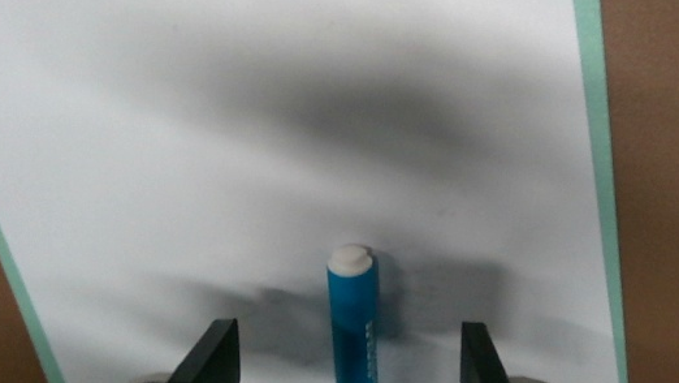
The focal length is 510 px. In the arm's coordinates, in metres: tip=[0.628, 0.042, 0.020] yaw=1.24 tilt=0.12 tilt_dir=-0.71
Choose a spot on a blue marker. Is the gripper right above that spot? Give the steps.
Blue marker: pixel (355, 356)
Spot straight below the gripper: (355, 332)
Offset right in the image ≈ -0.001 m
Offset up in the image ≈ -0.010 m
Image right, in the arm's axes = (cos(yaw), sin(yaw)) = (cos(1.24), sin(1.24)) = (0.325, 0.946)
Image up, in the arm's axes = (-sin(yaw), cos(yaw)) = (-0.946, 0.325)
Move = offset right · image right + offset up · image up = -0.001 · (0.325, 0.946) + (-0.010) · (-0.946, 0.325) = (0.009, -0.004) m
New position = tip + move = (0.628, 0.042) + (0.009, -0.004) = (0.637, 0.038) m
Distance to move = √(0.009² + (-0.004)²) = 0.010 m
Lined up (within 0.02 m)? 0.010 < 0.02, so yes
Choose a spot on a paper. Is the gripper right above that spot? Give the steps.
Paper: pixel (293, 43)
Spot straight below the gripper: (355, 332)
Offset right in the image ≈ -0.018 m
Offset up in the image ≈ 0.095 m
Image right, in the arm's axes = (cos(yaw), sin(yaw)) = (cos(1.24), sin(1.24)) = (0.325, 0.946)
Image up, in the arm's axes = (-sin(yaw), cos(yaw)) = (-0.946, 0.325)
Move = offset right · image right + offset up · image up = -0.018 · (0.325, 0.946) + 0.095 · (-0.946, 0.325) = (-0.096, 0.014) m
New position = tip + move = (0.628, 0.042) + (-0.096, 0.014) = (0.532, 0.056) m
Distance to move = √((-0.096)² + 0.014²) = 0.097 m
Lined up (within 0.02 m)? 0.097 ≥ 0.02, so no
